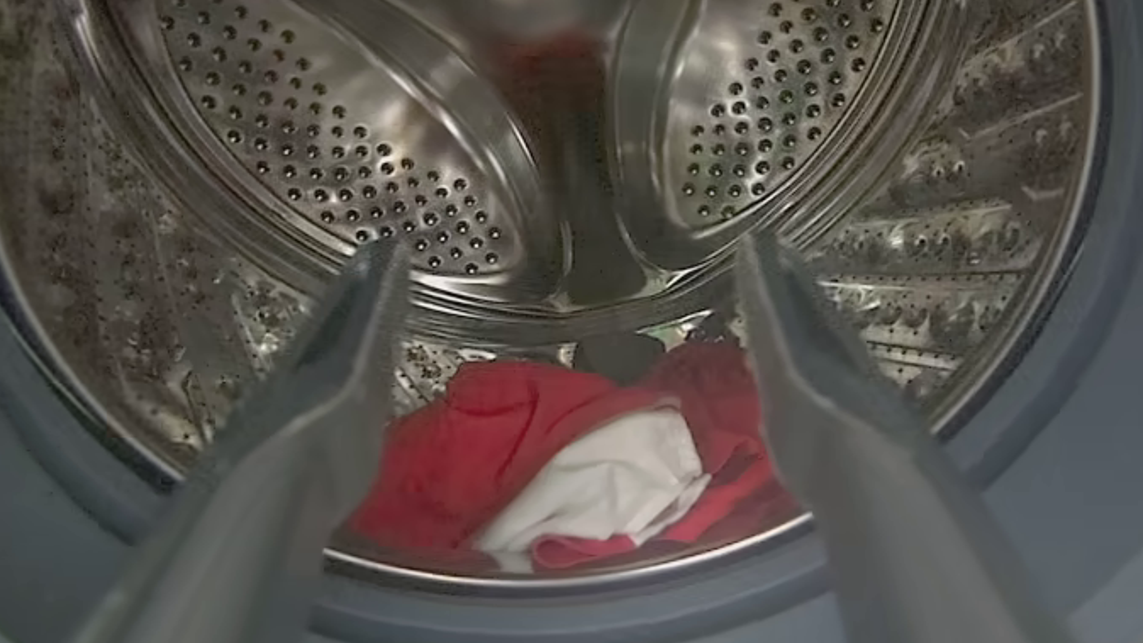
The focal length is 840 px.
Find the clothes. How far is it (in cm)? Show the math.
Position in the image: (579, 464)
Opposite edges: (484, 553), (696, 447)
Size in the image = √((696 − 484)² + (553 − 447)²) = 237 px
True size ≈ 9.8 cm
Depth = focal length × true size / size in the image = 840 × 9.8 / 237 = 34.7 cm
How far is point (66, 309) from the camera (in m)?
0.265
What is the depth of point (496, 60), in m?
0.523
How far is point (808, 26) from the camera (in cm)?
53.9
